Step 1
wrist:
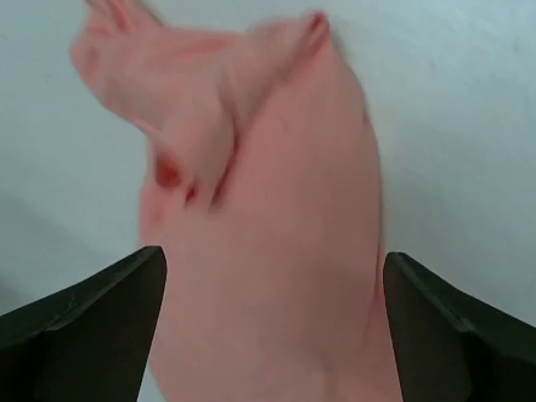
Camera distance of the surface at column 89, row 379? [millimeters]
97 millimetres
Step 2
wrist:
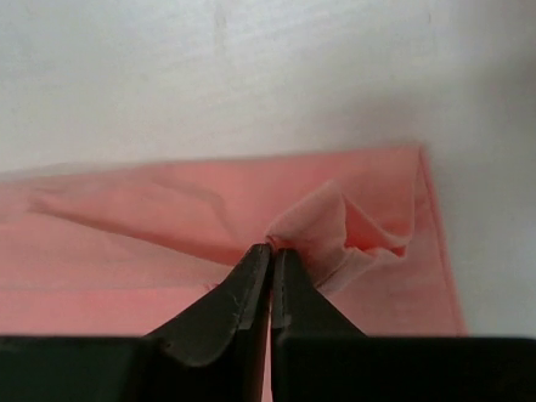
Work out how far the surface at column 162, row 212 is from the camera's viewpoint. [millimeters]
208 millimetres
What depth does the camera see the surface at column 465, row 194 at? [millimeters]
186 millimetres
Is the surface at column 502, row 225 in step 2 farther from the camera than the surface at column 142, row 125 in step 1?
no
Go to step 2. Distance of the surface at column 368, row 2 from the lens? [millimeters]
173 millimetres
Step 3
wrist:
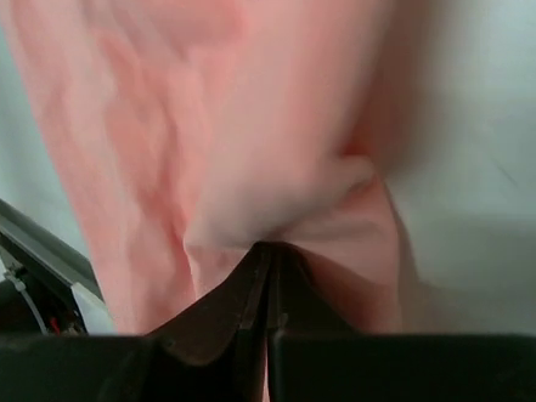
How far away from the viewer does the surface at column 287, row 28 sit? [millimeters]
106 millimetres
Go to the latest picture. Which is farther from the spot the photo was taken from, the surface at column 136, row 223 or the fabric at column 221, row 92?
the surface at column 136, row 223
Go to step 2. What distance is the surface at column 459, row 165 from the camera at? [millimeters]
184 millimetres
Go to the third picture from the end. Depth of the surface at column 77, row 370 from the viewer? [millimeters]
92 millimetres
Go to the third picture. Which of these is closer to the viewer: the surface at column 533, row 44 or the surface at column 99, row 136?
the surface at column 533, row 44
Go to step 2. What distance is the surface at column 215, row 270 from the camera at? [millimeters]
205 millimetres
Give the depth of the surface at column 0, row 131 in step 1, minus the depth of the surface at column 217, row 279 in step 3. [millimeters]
326 millimetres
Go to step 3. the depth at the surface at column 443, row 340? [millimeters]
34 millimetres
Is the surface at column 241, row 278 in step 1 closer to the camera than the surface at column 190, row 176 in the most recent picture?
no
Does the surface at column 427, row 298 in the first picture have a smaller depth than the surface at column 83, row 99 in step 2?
yes
